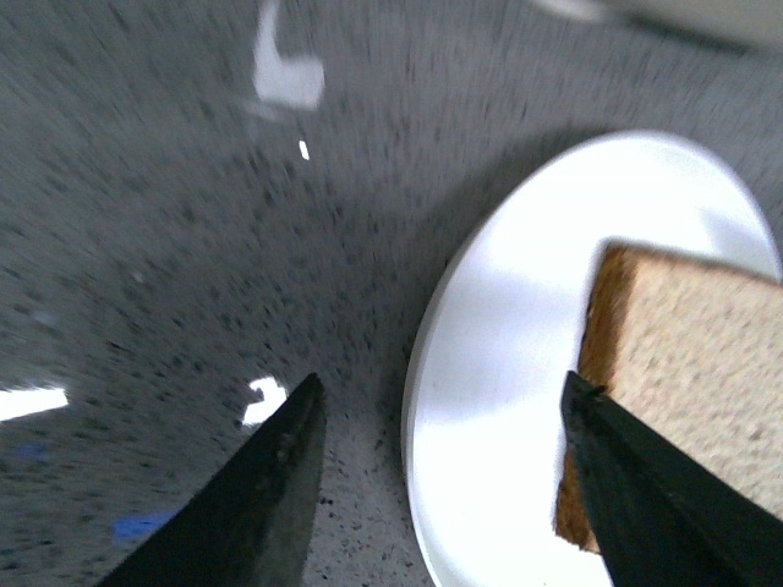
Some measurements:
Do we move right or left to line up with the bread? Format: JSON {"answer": "right"}
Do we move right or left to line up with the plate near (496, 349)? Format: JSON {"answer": "right"}
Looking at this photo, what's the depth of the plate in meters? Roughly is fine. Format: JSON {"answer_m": 0.15}
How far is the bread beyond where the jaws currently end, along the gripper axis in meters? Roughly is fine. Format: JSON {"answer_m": 0.06}
